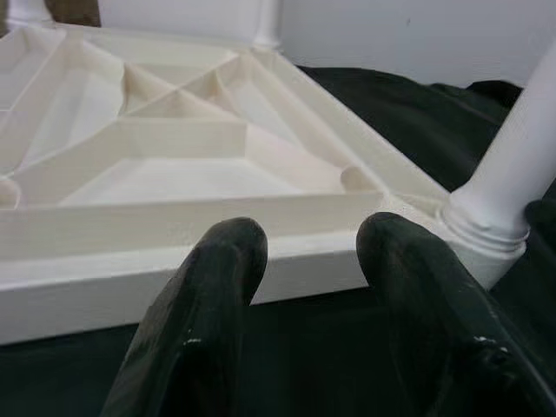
Question: Is the spot at x=46, y=42 or the spot at x=173, y=295 the nearer one?
Answer: The spot at x=173, y=295

Question: Depth-wise, which is further back, the spot at x=210, y=101 or the spot at x=407, y=291?
Answer: The spot at x=210, y=101

Question: How far from the camera would you say the spot at x=62, y=82 is?
Answer: 0.366m

Question: Depth ordering question: the spot at x=148, y=235 in front of the spot at x=44, y=291 relative to the camera?
Answer: No

